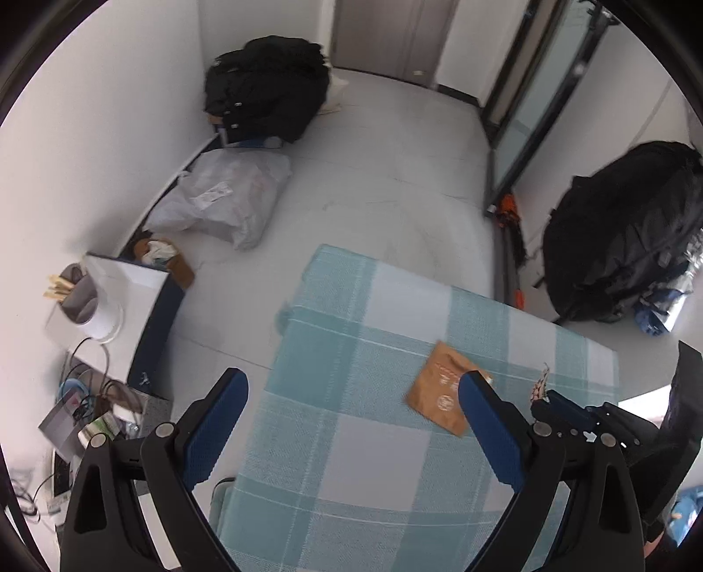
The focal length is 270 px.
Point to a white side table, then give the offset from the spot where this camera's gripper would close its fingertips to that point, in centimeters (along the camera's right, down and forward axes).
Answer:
(119, 304), offset (-55.5, -2.5, 34.4)

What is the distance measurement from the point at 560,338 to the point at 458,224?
2.444ft

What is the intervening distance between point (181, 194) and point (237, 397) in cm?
77.3

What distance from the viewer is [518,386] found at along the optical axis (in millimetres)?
217

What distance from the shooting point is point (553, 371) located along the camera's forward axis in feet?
0.746

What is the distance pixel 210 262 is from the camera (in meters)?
0.706

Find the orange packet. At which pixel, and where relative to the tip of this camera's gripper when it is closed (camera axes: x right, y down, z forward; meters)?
(440,392), offset (0.074, 0.041, 0.075)

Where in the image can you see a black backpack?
(624,229)

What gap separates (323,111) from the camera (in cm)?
110.7

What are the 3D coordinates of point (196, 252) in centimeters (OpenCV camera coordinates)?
(-46.5, -14.2, 71.4)

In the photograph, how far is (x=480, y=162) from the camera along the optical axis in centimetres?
114.9

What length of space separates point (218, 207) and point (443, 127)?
1326 mm

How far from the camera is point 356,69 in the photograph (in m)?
1.607

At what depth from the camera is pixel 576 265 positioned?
0.379 meters

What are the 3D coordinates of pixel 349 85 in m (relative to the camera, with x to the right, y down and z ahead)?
(-0.010, -1.441, 1.399)

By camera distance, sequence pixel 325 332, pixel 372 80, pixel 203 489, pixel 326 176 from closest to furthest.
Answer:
pixel 325 332, pixel 203 489, pixel 326 176, pixel 372 80

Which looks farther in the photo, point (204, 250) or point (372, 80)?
point (372, 80)

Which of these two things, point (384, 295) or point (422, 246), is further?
point (422, 246)

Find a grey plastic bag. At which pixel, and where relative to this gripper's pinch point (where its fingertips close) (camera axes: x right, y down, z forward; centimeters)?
(229, 194), offset (-33.5, -32.7, 52.4)

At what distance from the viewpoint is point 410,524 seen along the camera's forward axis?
6.22 inches

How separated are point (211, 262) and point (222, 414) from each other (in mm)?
733
